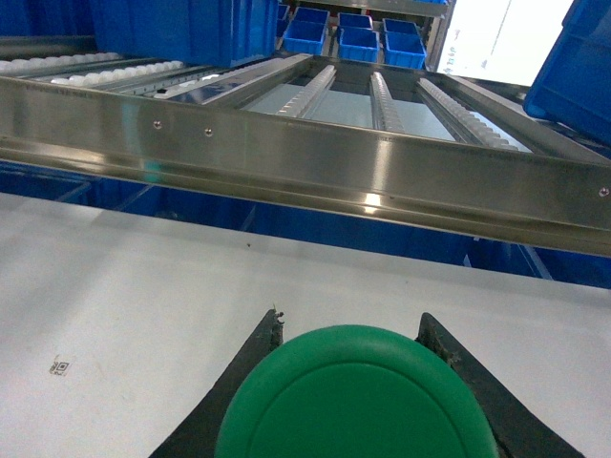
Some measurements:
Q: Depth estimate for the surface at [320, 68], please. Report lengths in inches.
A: 47.3 in
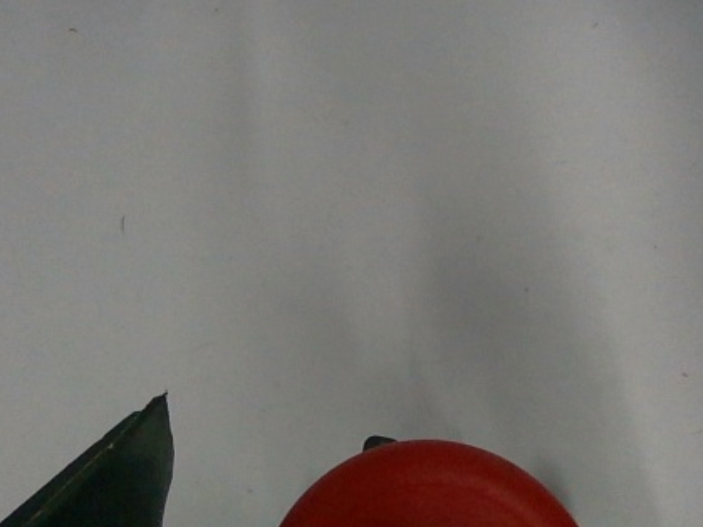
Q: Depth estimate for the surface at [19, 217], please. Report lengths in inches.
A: 6.9 in
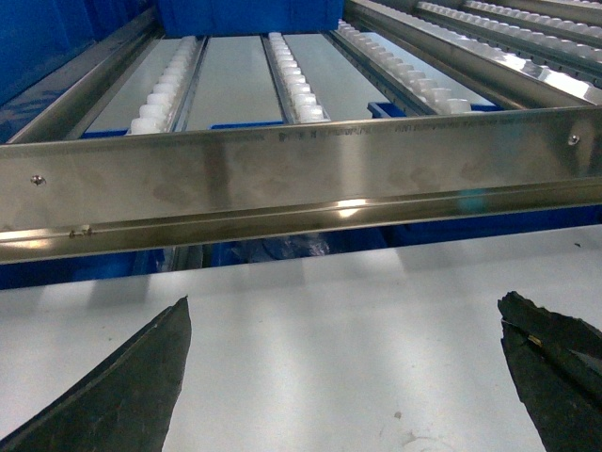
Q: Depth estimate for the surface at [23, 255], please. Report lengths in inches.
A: 11.4 in
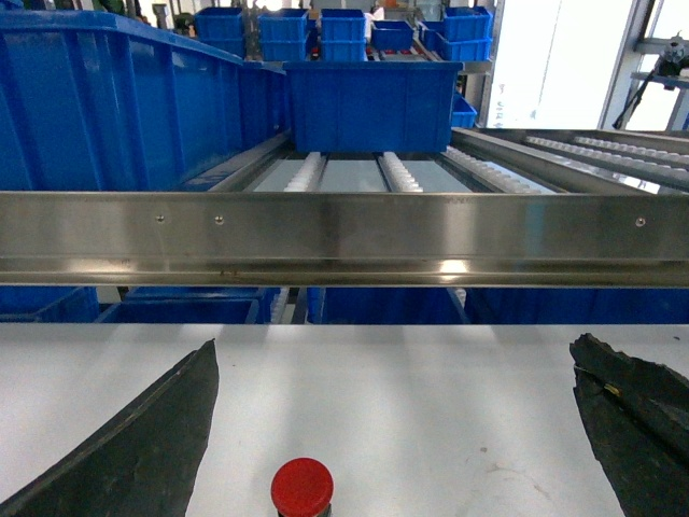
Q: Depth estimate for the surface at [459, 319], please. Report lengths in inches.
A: 39.7 in
